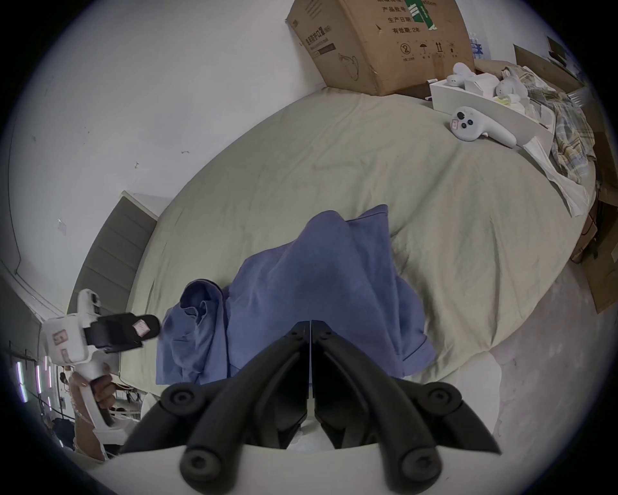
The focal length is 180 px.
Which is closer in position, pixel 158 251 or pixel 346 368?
pixel 346 368

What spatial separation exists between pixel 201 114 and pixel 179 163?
35.2cm

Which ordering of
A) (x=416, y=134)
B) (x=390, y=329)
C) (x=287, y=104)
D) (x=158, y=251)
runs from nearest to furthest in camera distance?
(x=390, y=329) < (x=416, y=134) < (x=158, y=251) < (x=287, y=104)

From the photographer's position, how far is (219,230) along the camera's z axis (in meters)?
0.376

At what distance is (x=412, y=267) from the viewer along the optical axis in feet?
0.522

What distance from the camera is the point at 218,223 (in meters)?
0.394

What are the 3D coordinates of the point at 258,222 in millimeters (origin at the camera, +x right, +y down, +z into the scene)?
(-88, -44, 314)

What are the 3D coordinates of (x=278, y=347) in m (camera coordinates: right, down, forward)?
(-0.014, 0.046, 0.076)

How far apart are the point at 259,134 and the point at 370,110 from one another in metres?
0.494

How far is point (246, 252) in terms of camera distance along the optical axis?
0.289m

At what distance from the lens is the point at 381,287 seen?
0.483 feet

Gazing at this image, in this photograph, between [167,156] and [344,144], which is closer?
[344,144]

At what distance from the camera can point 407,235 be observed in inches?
6.98

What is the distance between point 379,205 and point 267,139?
0.555 m

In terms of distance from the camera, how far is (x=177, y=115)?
682 millimetres

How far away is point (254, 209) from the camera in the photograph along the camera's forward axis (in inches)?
13.51

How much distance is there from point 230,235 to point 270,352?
31.1cm

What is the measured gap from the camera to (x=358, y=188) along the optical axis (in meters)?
0.246

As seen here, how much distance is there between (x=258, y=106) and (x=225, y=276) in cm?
99.6

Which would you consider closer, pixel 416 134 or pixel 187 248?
pixel 416 134

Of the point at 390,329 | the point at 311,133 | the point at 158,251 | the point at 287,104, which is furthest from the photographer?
the point at 287,104

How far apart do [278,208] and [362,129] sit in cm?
25.1

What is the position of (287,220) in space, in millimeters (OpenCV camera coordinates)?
(-34, -42, 281)
